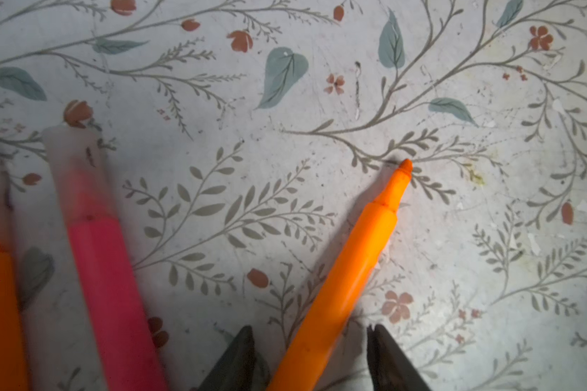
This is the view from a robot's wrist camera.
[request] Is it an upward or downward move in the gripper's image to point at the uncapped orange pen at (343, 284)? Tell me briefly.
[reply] Looks like up.
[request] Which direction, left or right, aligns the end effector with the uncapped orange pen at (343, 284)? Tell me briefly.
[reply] The uncapped orange pen at (343, 284)? right.
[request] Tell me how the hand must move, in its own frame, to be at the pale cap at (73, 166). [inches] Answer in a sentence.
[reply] You'd move 3.5 inches left, 2.3 inches up and 1.1 inches forward.
